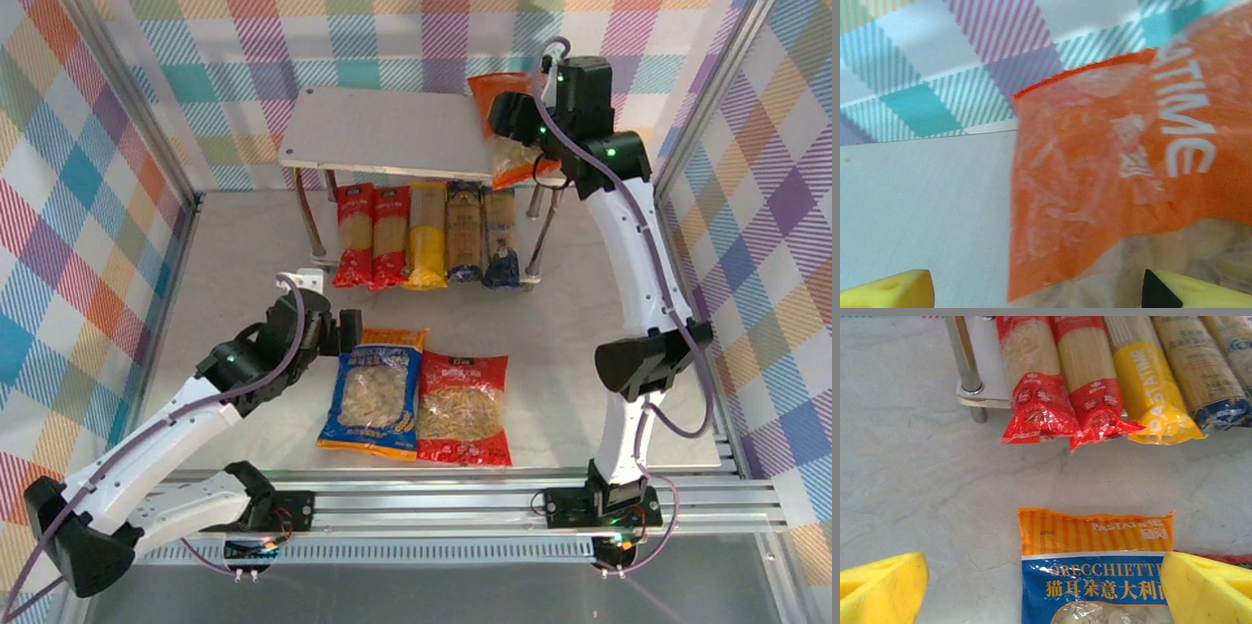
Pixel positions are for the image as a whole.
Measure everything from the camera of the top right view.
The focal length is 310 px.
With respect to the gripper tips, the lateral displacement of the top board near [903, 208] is eleven centimetres left.
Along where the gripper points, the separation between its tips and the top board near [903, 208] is fourteen centimetres.
